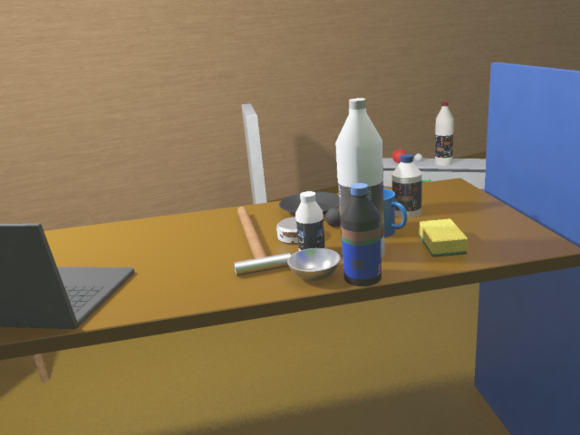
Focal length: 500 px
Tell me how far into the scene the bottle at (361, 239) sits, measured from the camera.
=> Looks like 87.1cm.
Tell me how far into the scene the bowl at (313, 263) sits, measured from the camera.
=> Looks like 99.0cm.
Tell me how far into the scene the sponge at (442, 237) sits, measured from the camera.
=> Looks like 98.4cm.
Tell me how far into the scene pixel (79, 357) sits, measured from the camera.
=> Looks like 213.5cm.
